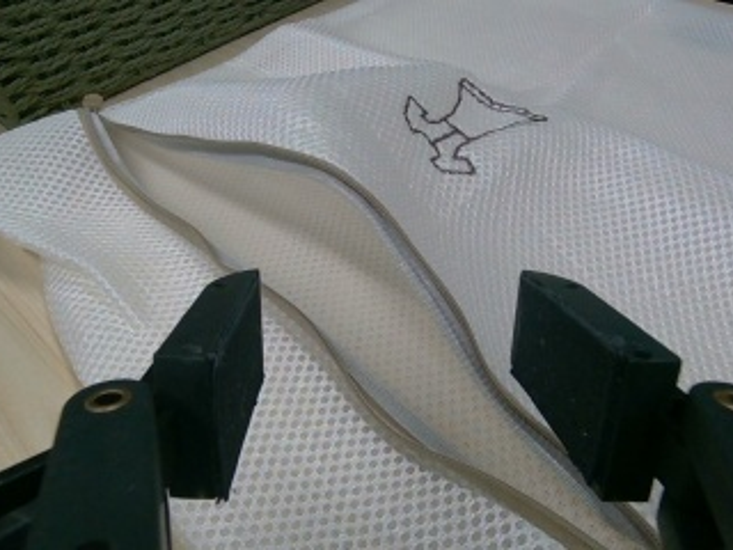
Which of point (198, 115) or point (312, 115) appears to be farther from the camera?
point (198, 115)

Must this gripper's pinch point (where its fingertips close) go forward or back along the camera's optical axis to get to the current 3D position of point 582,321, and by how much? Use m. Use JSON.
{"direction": "back", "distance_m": 0.031}

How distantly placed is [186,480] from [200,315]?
0.025m

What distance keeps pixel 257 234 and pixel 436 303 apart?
0.110 metres

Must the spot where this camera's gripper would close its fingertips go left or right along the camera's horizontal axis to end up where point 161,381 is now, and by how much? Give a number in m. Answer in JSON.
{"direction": "left", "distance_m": 0.033}

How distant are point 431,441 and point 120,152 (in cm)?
21.0

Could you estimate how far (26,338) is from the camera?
0.656 ft

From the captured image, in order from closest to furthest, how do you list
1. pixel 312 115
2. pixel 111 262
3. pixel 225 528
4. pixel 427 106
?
pixel 225 528 < pixel 312 115 < pixel 111 262 < pixel 427 106

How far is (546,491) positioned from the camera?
0.161m

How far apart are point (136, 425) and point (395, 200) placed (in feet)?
0.463

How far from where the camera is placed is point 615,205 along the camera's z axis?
224mm

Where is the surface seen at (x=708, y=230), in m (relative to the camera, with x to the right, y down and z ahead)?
(0.144, -0.019, 0.215)

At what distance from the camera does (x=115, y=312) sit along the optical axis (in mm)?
198

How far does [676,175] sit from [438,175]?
0.359 feet

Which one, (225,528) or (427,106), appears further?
(427,106)

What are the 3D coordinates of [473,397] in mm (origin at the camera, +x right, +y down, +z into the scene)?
(38, 44, 181)

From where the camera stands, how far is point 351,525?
152mm

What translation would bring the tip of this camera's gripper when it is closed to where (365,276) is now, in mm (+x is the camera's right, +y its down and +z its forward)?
(-5, -6, 103)

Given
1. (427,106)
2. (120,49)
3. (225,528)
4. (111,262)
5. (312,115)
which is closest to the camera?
(225,528)

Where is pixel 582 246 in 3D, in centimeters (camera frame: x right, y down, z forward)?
(9.2, -1.2, 21.7)

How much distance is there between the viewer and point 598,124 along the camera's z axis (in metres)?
0.251

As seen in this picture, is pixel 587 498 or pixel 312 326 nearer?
pixel 587 498

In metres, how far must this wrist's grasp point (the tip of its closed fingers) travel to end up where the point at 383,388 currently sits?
0.077

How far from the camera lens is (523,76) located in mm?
327

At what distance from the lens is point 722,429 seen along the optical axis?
6.3 centimetres

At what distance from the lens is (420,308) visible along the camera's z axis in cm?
20.6

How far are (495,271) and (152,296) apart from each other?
143mm
